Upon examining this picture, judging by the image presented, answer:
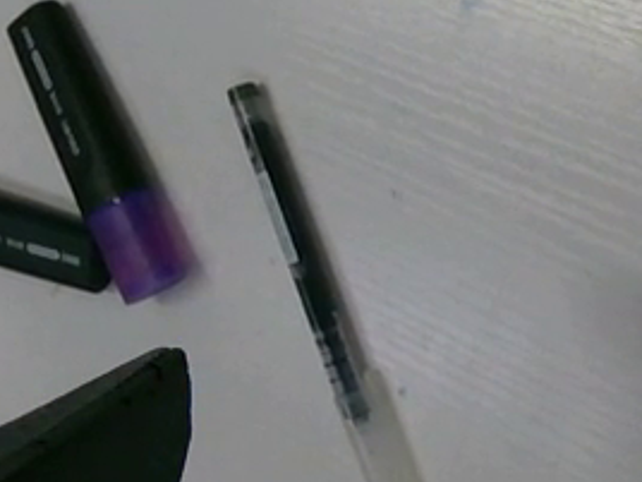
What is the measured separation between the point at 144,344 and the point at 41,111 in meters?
0.087

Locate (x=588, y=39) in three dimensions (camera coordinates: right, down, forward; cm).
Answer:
(7.1, -5.4, 24.3)

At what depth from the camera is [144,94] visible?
328 millimetres

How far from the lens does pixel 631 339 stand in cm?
25.1

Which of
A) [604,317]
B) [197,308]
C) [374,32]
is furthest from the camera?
[197,308]

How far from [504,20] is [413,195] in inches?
2.28

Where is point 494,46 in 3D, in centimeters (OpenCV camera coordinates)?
(4.8, -5.4, 25.8)

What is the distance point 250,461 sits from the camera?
1.092 ft

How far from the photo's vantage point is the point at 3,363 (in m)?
0.392

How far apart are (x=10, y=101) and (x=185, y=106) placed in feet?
0.263

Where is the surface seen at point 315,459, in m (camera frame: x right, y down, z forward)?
(-0.001, 0.073, 0.317)

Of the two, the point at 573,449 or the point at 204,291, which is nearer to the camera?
the point at 573,449

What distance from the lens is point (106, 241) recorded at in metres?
0.329

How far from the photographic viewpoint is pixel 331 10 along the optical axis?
0.932 ft

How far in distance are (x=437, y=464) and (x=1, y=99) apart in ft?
0.680

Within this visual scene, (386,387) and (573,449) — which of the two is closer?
(573,449)

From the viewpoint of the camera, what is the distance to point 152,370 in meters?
0.140

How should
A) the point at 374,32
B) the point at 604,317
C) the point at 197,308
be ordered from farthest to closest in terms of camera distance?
the point at 197,308, the point at 374,32, the point at 604,317

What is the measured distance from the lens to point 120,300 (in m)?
0.352

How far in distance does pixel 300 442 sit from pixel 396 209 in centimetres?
8.9

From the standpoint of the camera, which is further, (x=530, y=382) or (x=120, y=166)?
(x=120, y=166)

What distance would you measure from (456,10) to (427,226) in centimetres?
6.3

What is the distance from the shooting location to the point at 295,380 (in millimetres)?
316
